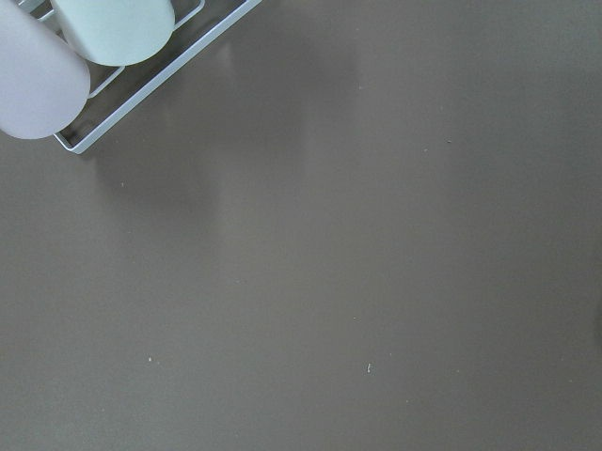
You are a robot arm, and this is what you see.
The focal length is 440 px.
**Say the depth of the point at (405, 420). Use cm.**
36.5cm, roughly.

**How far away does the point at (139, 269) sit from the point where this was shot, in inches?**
I'd estimate 14.6in.

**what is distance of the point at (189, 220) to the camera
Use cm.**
The point at (189, 220) sits about 37.1cm away.

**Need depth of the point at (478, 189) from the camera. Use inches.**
14.7in, roughly.

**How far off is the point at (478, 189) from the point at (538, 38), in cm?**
Around 14.4cm, point to point.

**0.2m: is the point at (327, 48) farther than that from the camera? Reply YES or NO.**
YES.

